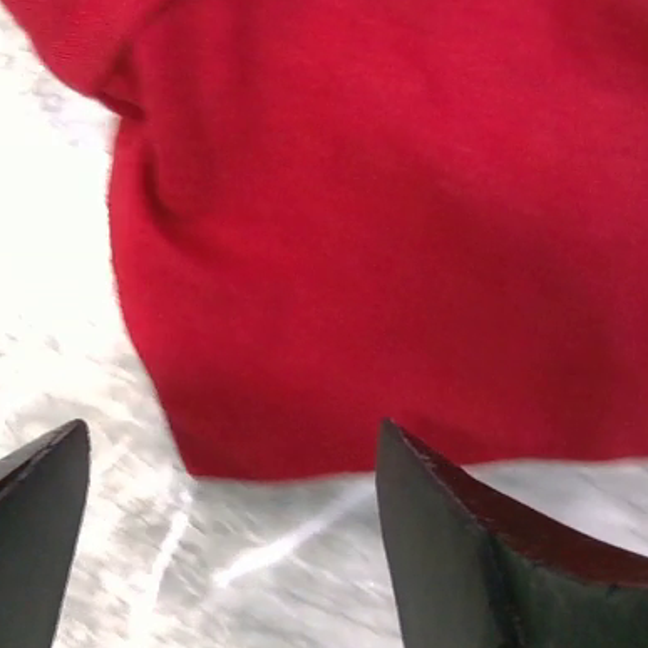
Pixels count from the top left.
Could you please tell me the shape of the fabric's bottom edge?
The bottom edge of the fabric is nearly straight.
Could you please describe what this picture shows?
A piece of red fabric, possibly a garment, lies on a pale marbled surface, with dark gripper fingers visible at the bottom of the view.
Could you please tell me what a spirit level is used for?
A spirit level is used to check whether a surface is perfectly horizontal or vertical.
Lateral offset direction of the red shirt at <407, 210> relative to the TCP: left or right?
right
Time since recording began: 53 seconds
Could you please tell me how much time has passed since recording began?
It has been 53 seconds since recording began.
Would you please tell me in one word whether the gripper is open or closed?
Open
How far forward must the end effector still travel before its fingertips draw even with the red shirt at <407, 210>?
0.042 metres
